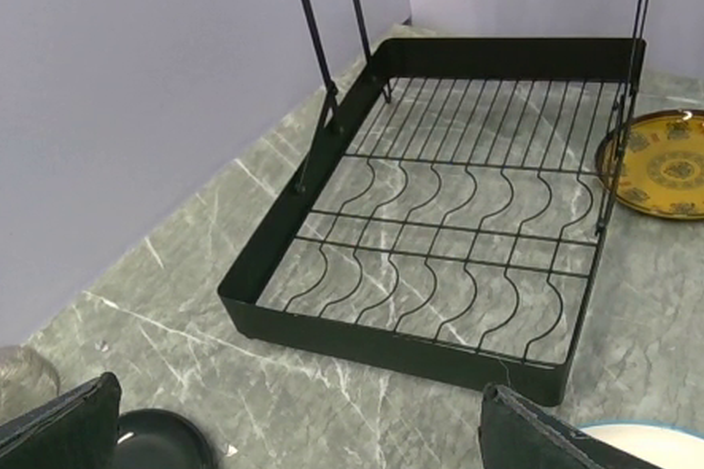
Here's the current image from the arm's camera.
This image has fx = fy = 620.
Q: If a crop mistakenly cut the part of the pale white plate @ (692,457) out of the photo, which half was removed, right or left?
A: right
Q: Which way does the pale white plate @ (692,457) travel if it's shoved outward, away from the photo's middle, left or right?
A: right
